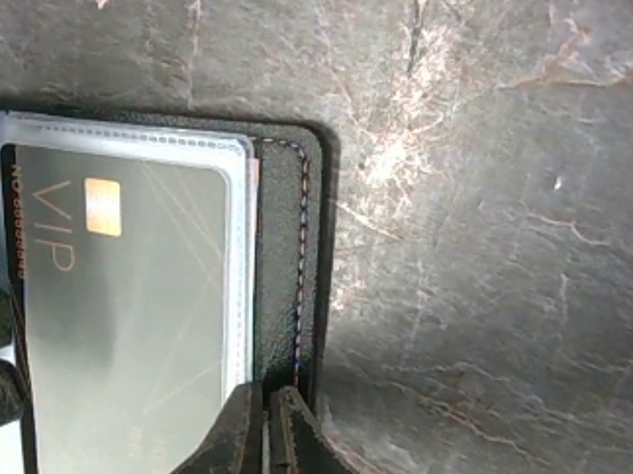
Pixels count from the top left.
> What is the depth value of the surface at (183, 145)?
0.140 m
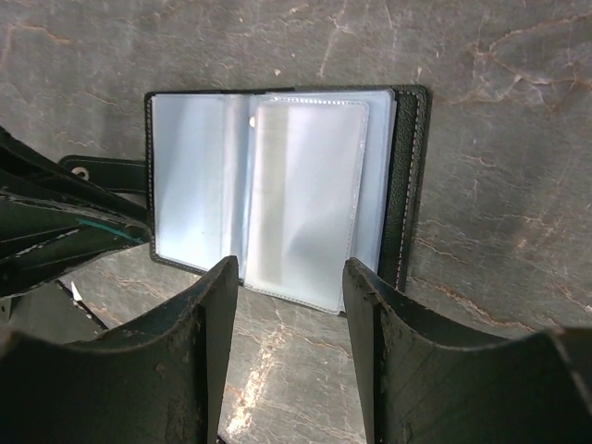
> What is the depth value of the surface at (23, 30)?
0.268 m
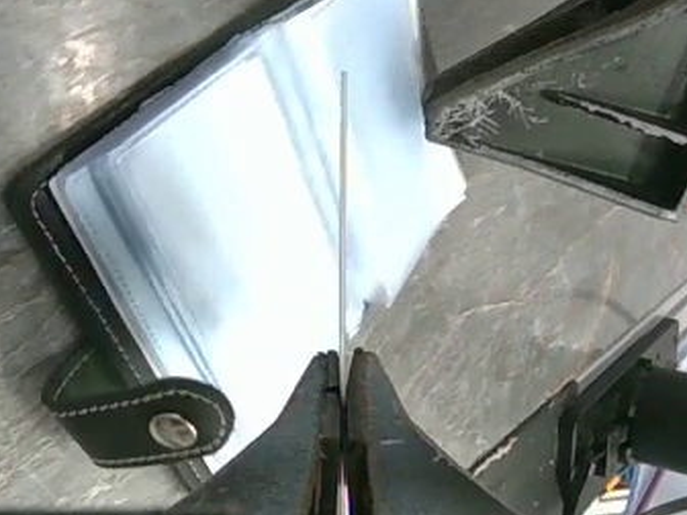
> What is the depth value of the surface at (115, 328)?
0.184 m
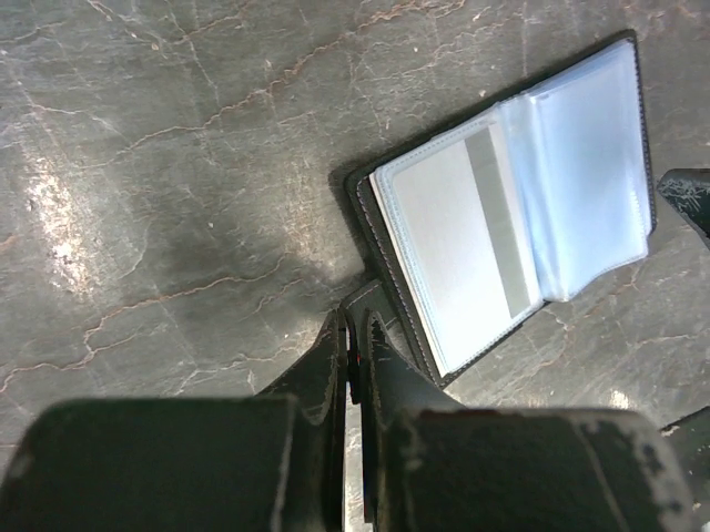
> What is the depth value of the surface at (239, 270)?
0.151 m
